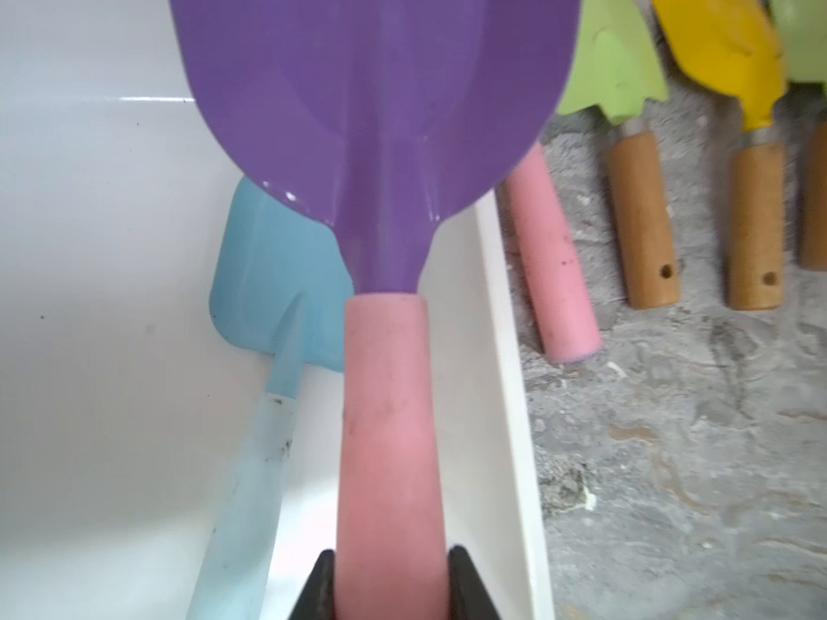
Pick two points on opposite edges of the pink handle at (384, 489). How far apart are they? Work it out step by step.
True size ≈ 1.9 cm
Edge pixels: (339, 489), (440, 489)
Apparent size = 440 − 339 = 101 px
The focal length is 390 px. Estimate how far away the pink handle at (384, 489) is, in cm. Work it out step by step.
Distance from the camera = focal length × true size ÷ apparent size = 390 × 1.9 ÷ 101 = 7.3 cm
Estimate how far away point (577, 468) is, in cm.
19.7
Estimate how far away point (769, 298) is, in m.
0.203
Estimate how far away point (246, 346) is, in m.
0.161
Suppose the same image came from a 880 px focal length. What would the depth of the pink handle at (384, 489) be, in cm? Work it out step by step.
Distance from the camera = focal length × true size ÷ apparent size = 880 × 1.9 ÷ 101 = 16.6 cm
